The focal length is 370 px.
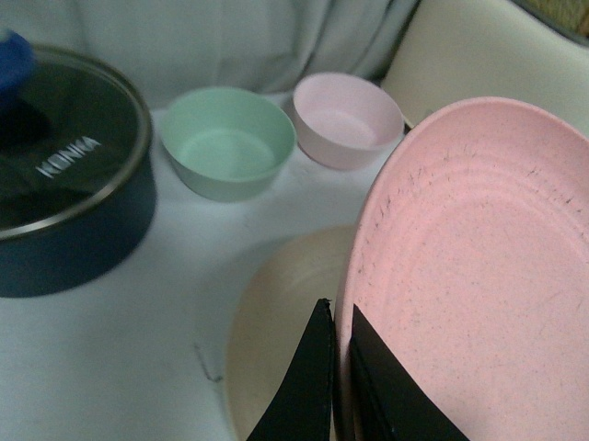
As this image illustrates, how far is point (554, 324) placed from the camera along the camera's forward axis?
15.8 centimetres

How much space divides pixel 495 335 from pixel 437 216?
51 millimetres

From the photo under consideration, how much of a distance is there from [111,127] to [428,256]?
0.677 ft

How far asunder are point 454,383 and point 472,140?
97 mm

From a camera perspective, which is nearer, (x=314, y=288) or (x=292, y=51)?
(x=314, y=288)

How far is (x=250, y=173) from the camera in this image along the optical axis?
354 millimetres

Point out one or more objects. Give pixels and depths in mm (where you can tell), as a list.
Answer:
- small pink bowl (347, 120): 436 mm
- dark glass-lidded pot (64, 184)
- round beige-cream plate (286, 322): 268 mm
- small green bowl (228, 141): 370 mm

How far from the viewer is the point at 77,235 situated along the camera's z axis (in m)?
0.22

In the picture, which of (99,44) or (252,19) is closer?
(99,44)

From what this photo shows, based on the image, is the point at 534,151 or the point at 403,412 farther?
the point at 534,151

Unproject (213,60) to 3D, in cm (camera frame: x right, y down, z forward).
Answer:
(-7.4, -15.4, 34.0)

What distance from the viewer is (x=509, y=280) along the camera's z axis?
0.15 m

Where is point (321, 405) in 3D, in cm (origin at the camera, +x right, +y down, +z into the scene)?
(0.5, 3.2, 6.4)

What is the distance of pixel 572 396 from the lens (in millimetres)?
149

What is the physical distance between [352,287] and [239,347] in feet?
0.55

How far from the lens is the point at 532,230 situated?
17.2 centimetres

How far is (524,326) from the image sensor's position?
15.0 centimetres

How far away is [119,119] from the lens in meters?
0.24
